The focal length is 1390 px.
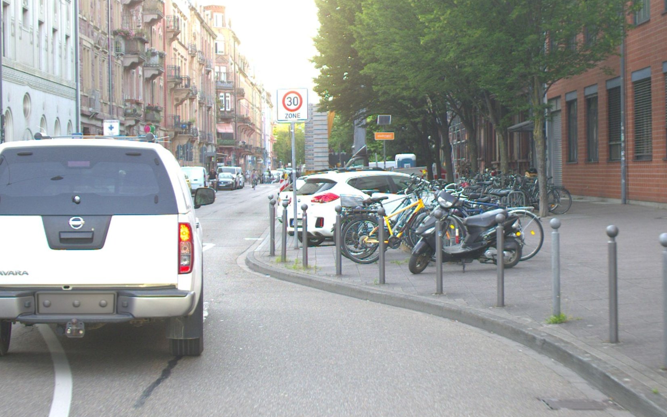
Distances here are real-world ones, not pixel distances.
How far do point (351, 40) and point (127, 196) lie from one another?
47.7 m

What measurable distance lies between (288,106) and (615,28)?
1236 cm

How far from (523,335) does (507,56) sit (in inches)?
865

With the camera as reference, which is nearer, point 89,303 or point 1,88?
point 89,303

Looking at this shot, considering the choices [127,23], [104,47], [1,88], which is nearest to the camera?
[1,88]

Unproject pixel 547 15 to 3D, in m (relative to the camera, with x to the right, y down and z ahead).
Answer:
(5.34, -4.78, 34.52)

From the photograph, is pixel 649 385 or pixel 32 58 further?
pixel 32 58

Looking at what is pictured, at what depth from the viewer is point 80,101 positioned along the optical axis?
60.8 metres

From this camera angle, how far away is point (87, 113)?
205 ft

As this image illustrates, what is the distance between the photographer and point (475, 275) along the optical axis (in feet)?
58.8

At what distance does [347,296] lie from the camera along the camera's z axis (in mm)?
17166

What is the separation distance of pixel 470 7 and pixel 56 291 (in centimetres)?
2575

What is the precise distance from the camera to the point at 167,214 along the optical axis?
10.1m

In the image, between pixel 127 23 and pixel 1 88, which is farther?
pixel 127 23

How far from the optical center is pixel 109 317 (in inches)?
393

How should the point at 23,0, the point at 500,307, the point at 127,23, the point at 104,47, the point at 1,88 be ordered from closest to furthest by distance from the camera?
the point at 500,307
the point at 1,88
the point at 23,0
the point at 104,47
the point at 127,23

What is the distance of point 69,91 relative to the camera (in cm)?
5781

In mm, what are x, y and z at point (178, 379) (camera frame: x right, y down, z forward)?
(-1134, 1237, 10151)

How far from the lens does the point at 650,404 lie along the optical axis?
8.70m

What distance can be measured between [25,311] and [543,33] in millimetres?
25525

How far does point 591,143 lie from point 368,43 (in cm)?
1275

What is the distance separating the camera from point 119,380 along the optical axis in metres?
10.2

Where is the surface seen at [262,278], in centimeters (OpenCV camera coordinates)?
(-103, 100, 1995)
